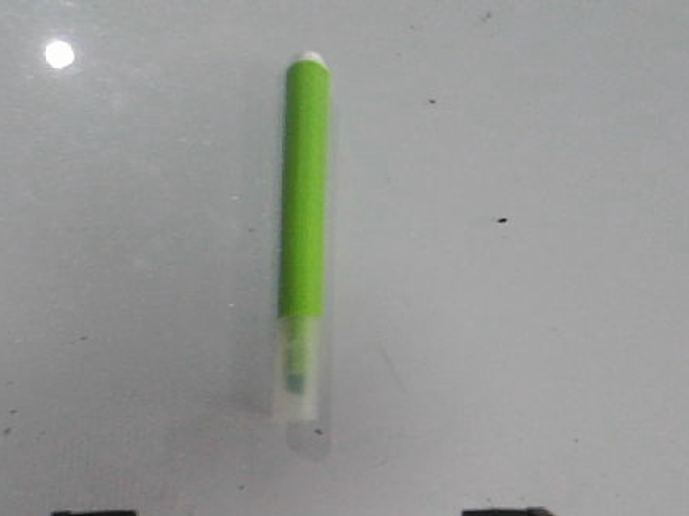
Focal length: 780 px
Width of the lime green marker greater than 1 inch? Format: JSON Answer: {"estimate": false}
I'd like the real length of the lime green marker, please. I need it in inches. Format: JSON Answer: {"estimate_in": 5.4}
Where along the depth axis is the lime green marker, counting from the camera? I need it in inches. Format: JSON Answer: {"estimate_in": 11.2}
